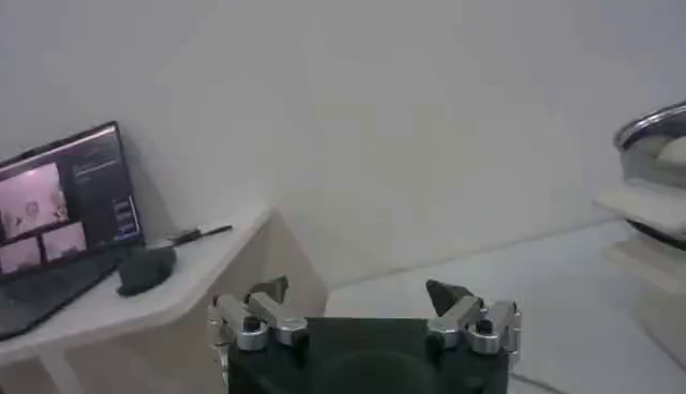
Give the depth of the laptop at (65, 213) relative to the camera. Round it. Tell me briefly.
In camera coordinates, the laptop at (65, 213) has a depth of 67 cm.
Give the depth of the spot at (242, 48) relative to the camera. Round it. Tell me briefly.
In camera coordinates, the spot at (242, 48) has a depth of 61 cm.
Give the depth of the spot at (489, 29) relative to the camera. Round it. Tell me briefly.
In camera coordinates, the spot at (489, 29) has a depth of 56 cm.
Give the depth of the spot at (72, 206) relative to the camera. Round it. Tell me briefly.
In camera coordinates, the spot at (72, 206) has a depth of 67 cm.
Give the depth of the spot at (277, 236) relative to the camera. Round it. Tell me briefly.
In camera coordinates, the spot at (277, 236) has a depth of 71 cm.
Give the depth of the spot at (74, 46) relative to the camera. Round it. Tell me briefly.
In camera coordinates, the spot at (74, 46) has a depth of 64 cm.
